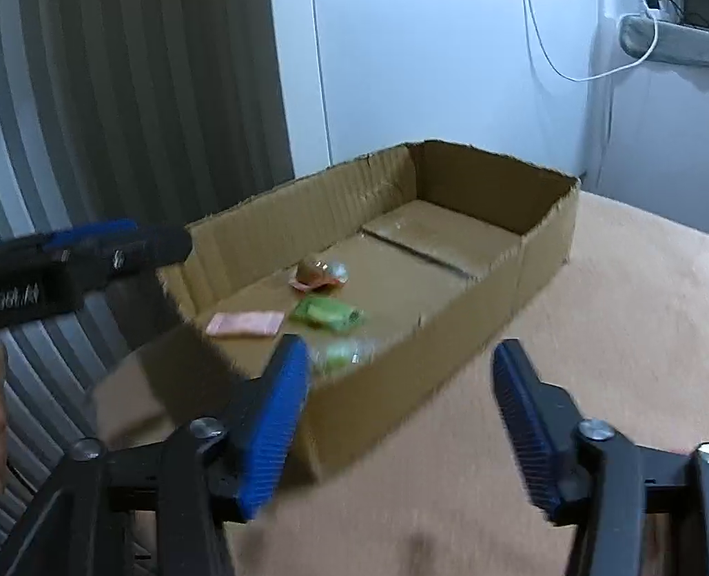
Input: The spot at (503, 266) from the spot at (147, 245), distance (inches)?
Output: 7 in
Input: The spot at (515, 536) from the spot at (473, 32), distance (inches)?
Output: 18 in
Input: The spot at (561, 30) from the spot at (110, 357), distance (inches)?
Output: 30 in
